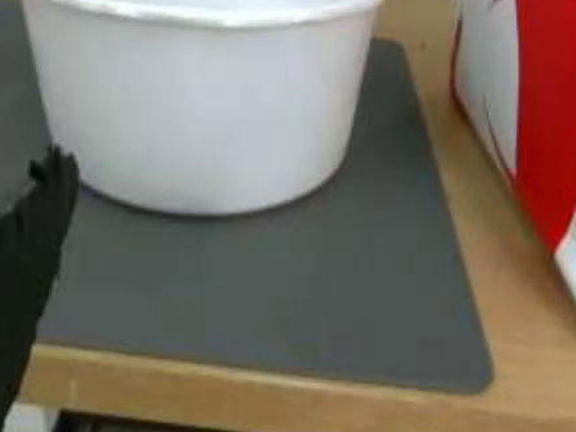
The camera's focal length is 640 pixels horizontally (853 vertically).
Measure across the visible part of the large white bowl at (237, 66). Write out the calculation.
Physical span ≈ 18.0 cm
Opposite edges: (32, 48), (360, 77)
Span in pixels = √((360 − 32)² + (77 − 48)²) = 329 px
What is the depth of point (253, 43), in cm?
30.5
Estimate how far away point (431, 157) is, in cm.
45.2
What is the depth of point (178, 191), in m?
0.34
